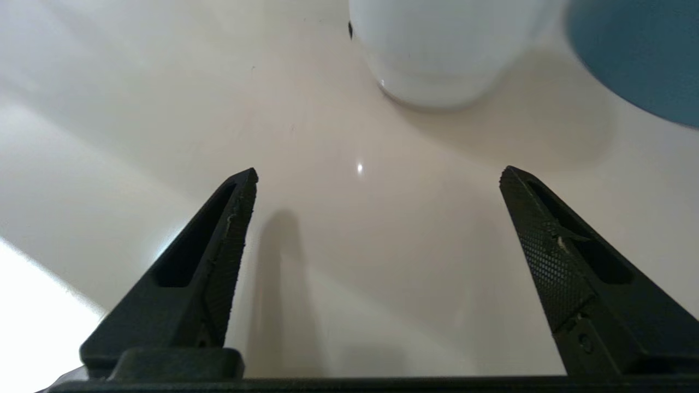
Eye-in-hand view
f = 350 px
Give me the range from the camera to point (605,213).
144 mm
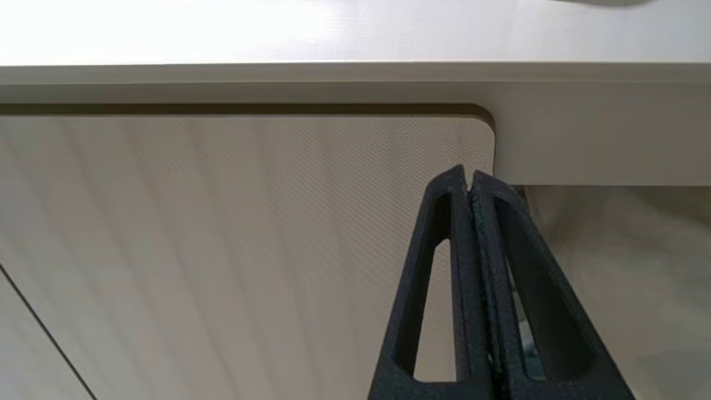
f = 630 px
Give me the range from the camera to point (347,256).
505 mm
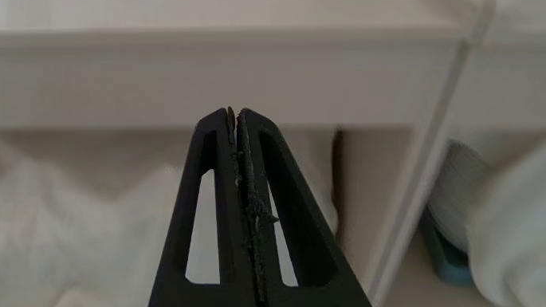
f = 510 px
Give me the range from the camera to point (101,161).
670 mm
